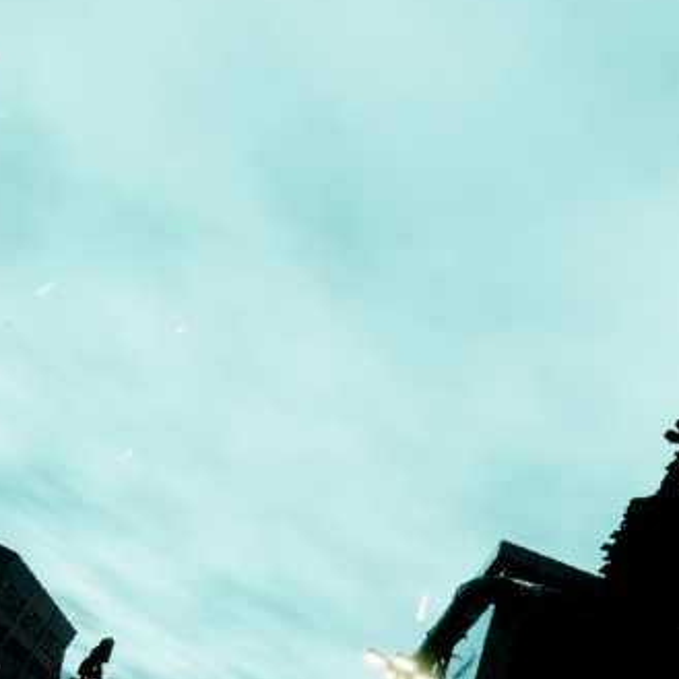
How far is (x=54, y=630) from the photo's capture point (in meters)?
68.7

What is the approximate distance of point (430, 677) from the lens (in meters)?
21.9

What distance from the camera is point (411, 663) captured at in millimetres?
21297

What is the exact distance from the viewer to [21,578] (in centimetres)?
5855

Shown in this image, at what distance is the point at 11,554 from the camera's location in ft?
183

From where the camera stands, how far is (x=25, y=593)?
197 feet
